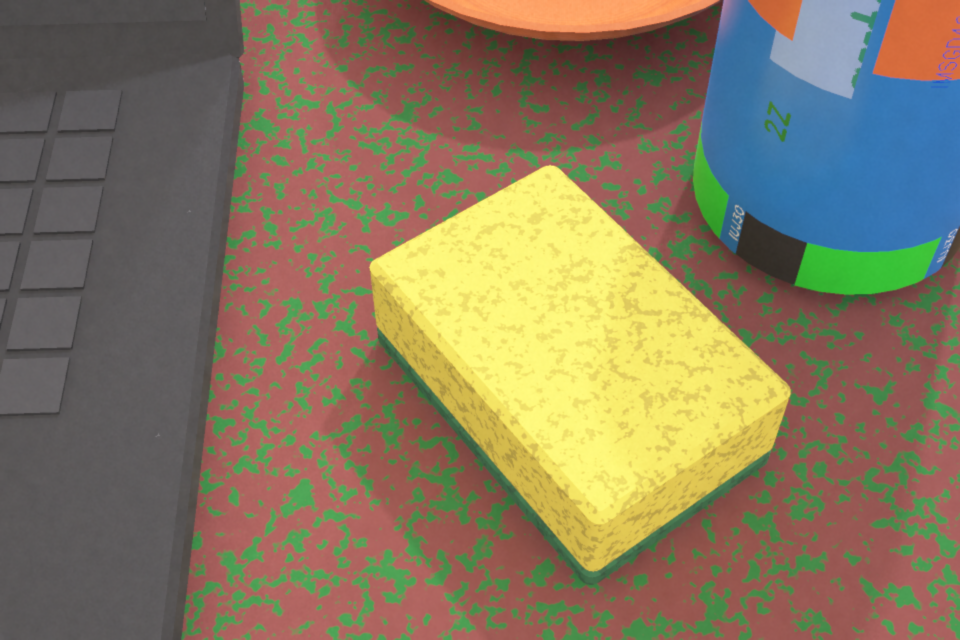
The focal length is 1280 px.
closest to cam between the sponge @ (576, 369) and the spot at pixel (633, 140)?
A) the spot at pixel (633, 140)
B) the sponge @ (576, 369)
B
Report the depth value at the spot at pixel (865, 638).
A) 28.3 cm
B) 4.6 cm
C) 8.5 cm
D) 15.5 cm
A
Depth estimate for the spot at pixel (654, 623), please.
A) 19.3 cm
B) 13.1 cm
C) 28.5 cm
C
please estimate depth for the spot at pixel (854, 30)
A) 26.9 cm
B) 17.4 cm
A
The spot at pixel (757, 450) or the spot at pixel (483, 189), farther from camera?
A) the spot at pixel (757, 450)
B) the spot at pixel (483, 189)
B
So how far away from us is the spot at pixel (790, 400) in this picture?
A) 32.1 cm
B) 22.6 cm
A
